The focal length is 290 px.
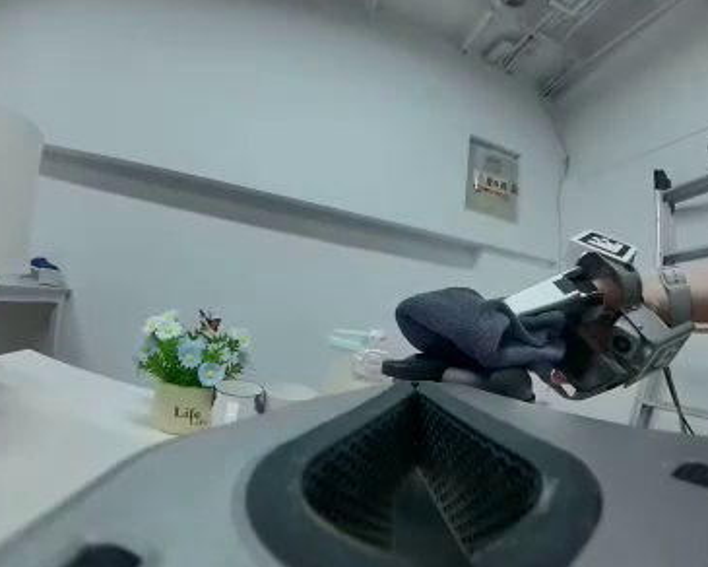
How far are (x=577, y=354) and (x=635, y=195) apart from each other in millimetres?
2017

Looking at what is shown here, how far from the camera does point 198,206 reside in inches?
61.15

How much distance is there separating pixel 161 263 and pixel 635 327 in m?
1.863

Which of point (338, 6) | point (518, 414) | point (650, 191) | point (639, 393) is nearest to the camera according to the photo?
point (518, 414)

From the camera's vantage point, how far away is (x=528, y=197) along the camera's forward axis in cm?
191.5

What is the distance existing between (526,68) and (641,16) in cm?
109.2

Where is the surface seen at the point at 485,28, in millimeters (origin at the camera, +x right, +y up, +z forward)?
(968, 2010, 1623)

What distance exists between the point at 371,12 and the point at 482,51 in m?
1.010

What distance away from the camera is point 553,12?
1.253 meters

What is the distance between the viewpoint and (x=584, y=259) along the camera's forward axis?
238mm

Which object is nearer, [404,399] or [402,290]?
[404,399]

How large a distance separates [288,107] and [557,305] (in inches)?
70.06

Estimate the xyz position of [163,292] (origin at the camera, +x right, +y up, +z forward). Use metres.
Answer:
(-1.035, -0.069, 1.521)

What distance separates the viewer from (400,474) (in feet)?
0.329

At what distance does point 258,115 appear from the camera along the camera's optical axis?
1.508 meters

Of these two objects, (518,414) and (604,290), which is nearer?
(518,414)

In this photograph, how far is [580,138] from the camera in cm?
175.7

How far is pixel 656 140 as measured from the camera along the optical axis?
111.4cm

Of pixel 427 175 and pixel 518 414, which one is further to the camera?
pixel 427 175

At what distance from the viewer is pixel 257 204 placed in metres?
1.615

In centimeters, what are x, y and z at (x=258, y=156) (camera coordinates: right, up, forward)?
(-54.2, 68.0, 151.6)

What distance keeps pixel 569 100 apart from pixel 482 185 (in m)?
1.402

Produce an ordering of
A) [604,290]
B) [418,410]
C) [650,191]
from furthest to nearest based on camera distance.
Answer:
[650,191], [604,290], [418,410]
